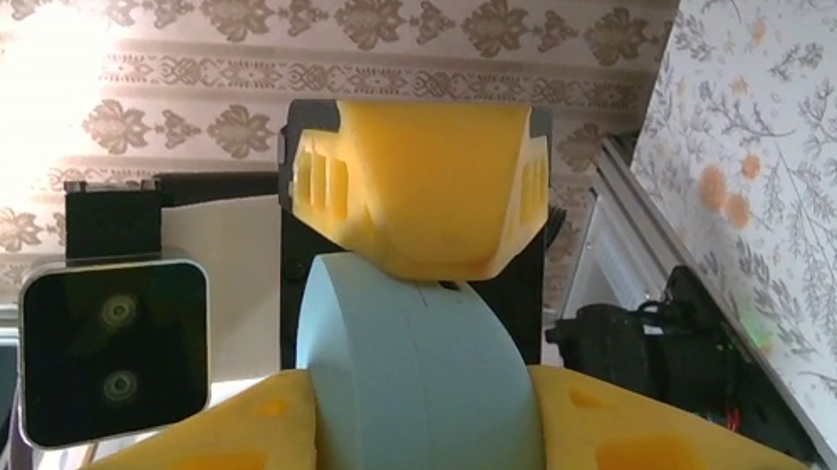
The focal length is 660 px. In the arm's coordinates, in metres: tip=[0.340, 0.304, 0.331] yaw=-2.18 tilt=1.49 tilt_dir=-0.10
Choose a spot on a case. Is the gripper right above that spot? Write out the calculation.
Case: at (413, 457)
Spot straight below the gripper: right of the image
Gap right in the image ≈ 0.018 m (measured in the arm's xy plane; from this camera angle, the point appears left of the landing spot)
Gap up in the image ≈ -0.010 m
Image right, in the arm's axes = (cos(yaw), sin(yaw)) = (cos(-2.18), sin(-2.18)) = (-0.572, -0.820)
Image up, in the arm's axes = (-sin(yaw), cos(yaw)) = (0.820, -0.572)
Move = gap right × image right + gap up × image up = 0.018 × (-0.572, -0.820) + (-0.010) × (0.820, -0.572) = (-0.018, -0.009) m
Goal = tip + move = (0.340, 0.304) + (-0.018, -0.009) = (0.322, 0.295) m
Distance to move = √((-0.018)² + (-0.009)²) = 0.02012 m
Lined up (within 0.02 m)? 0.02012 ≥ 0.02, so no
